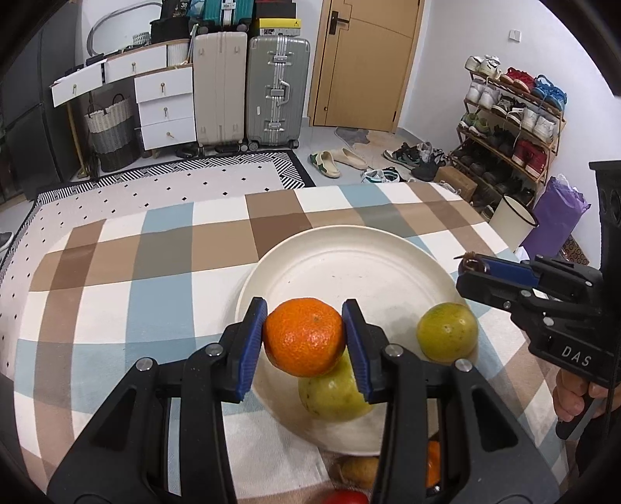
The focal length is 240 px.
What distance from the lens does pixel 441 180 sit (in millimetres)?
1140

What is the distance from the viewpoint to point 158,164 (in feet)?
3.922

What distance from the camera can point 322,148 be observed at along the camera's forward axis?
151.9 centimetres

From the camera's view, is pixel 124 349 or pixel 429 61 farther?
pixel 429 61

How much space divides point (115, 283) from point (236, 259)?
0.130 m

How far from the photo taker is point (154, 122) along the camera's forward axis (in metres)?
1.054

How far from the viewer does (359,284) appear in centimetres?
21.2

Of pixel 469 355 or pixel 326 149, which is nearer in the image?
pixel 469 355

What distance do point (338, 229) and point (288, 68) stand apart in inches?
50.07

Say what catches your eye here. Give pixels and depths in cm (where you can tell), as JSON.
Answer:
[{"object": "white bin", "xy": [510, 221]}, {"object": "checked cloth", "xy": [155, 271], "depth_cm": 19.5}, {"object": "shoe rack", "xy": [512, 128]}, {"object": "orange mandarin", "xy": [305, 335], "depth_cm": 9.5}, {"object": "green-yellow citrus", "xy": [446, 332], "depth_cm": 13.7}, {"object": "yellow-green fruit", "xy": [334, 392], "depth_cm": 10.3}]

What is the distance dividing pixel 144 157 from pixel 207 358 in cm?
165.6

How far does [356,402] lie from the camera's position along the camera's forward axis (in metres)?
0.100

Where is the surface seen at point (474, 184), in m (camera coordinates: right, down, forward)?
(1.029, -0.355, 1.141)

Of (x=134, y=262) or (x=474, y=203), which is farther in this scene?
(x=474, y=203)

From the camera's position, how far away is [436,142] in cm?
170.5

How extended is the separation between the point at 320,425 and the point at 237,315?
0.304ft

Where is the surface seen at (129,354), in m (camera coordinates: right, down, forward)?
(-0.138, 0.088, 0.136)

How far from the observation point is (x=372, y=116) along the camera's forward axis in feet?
6.333
